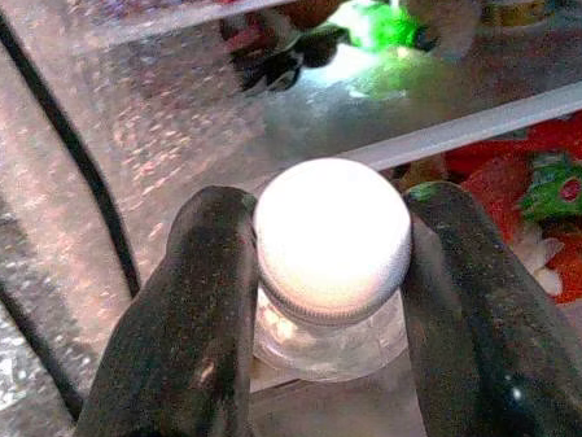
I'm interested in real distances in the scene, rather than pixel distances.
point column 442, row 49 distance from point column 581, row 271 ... 29.8 centimetres
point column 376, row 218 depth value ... 8.9 centimetres
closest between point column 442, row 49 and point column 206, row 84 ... point column 206, row 84
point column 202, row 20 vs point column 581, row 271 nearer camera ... point column 202, row 20
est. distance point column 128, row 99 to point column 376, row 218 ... 26.6 centimetres
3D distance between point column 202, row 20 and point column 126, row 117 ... 9.0 centimetres
